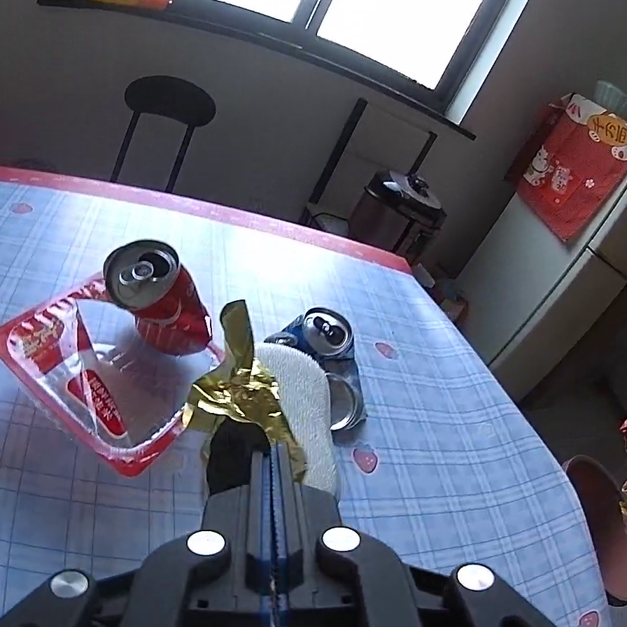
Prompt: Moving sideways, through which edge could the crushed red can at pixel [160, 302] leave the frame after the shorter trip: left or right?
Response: Left.

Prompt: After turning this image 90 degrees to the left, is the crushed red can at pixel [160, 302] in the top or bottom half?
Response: Bottom.

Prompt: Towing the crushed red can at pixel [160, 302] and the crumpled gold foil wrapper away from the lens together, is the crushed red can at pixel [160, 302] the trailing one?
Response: No.

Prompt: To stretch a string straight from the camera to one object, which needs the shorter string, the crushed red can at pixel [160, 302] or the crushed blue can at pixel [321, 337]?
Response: The crushed red can.

